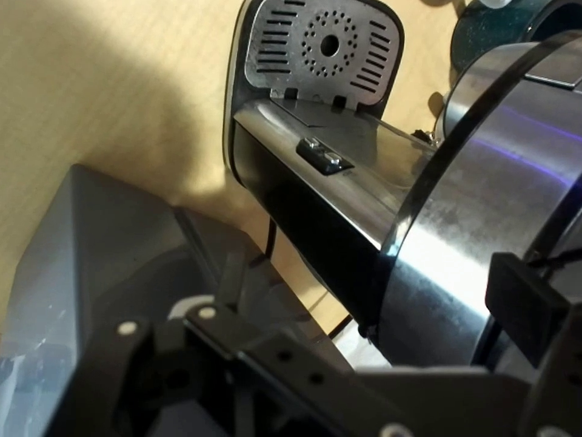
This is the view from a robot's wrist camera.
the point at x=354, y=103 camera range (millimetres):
447
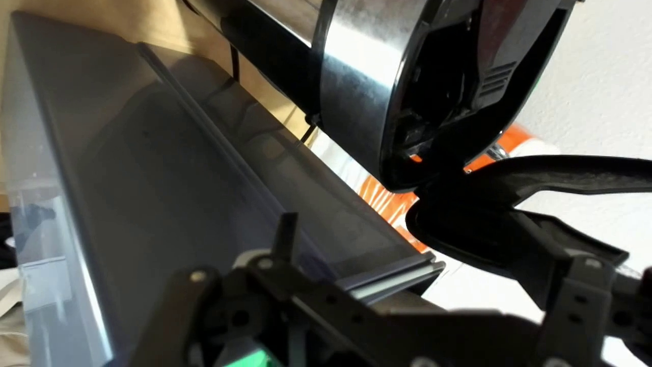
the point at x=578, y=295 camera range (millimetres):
93
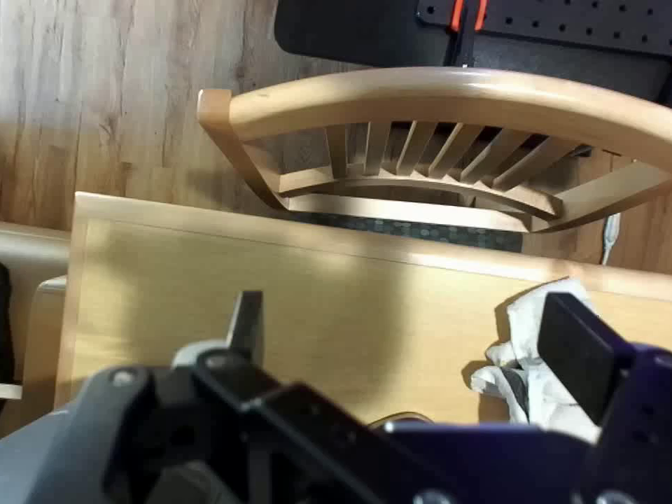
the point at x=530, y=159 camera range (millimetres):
598
